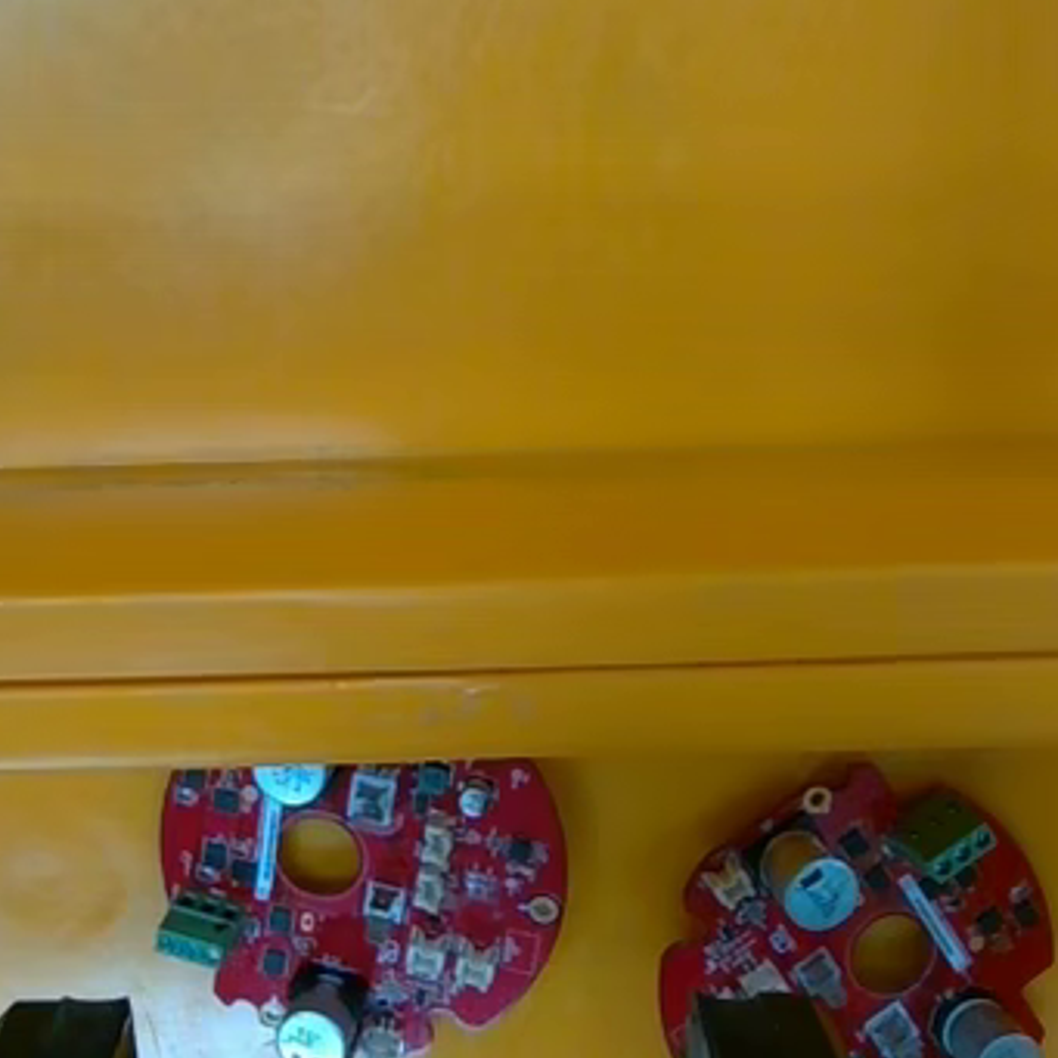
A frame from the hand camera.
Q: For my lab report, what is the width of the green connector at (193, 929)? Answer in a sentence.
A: The width of the green connector at (193, 929) is 16 mm.
